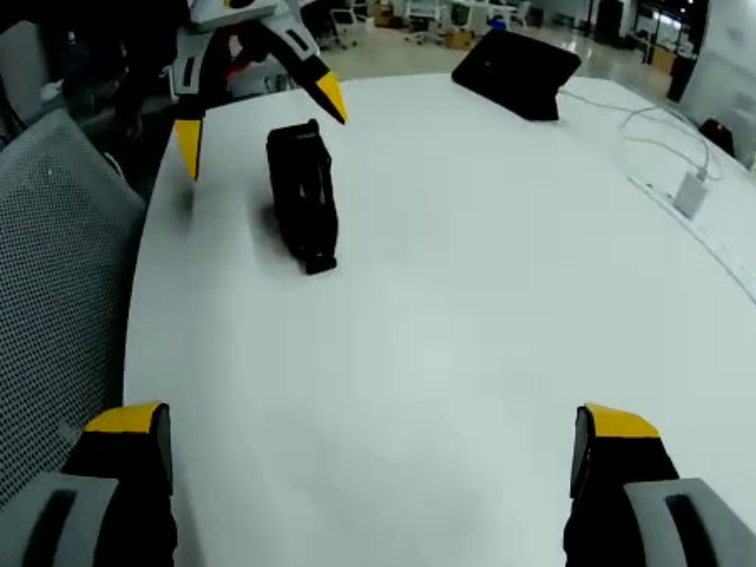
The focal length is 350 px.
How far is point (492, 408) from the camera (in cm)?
17.8
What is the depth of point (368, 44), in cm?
383.2
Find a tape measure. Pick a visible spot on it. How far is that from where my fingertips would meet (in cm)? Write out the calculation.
Where the fingertips would meet: pixel (383, 395), depth ≈ 12.5 cm
Tape measure: pixel (301, 196), depth ≈ 26.4 cm
Forward = object depth - fingertip depth = 26.4 - 12.5 = 13.9 cm
Right of the fingertips ≈ -5.8 cm
Down from the fingertips ≈ -9.0 cm
Straight-line distance = sqrt(forward^2 + right^2 + down^2) = sqrt(13.9^2 + (-5.8)^2 + (-9.0)^2) = 17.5 cm
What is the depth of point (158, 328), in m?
0.223
